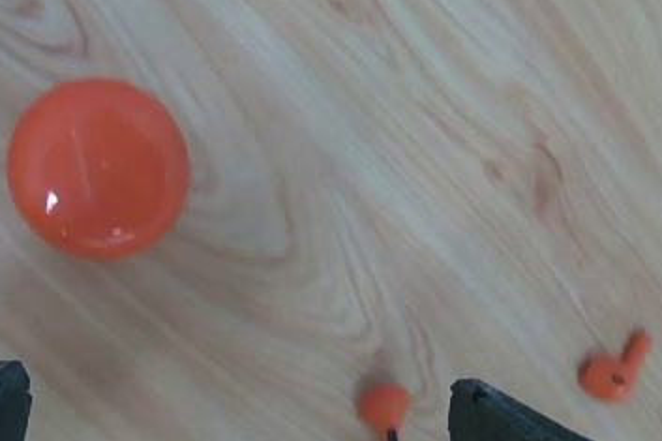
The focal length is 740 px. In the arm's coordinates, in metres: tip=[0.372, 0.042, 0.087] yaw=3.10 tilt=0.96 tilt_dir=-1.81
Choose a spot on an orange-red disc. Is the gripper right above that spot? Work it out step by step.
Orange-red disc: at (98, 151)
Spot straight below the gripper: (169, 375)
Error right in the image ≈ -0.025 m
Error up in the image ≈ 0.060 m
Image right, in the arm's axes = (cos(yaw), sin(yaw)) = (cos(3.10), sin(3.10)) = (-0.999, 0.042)
Image up, in the arm's axes = (-sin(yaw), cos(yaw)) = (-0.042, -0.999)
Move = error right × image right + error up × image up = -0.025 × (-0.999, 0.042) + 0.060 × (-0.042, -0.999) = (0.022, -0.061) m
Goal = tip + move = (0.372, 0.042) + (0.022, -0.061) = (0.394, -0.019) m
Distance to move = √(0.022² + (-0.061)²) = 0.065 m
Lined up (within 0.02 m)? 0.065 ≥ 0.02, so no
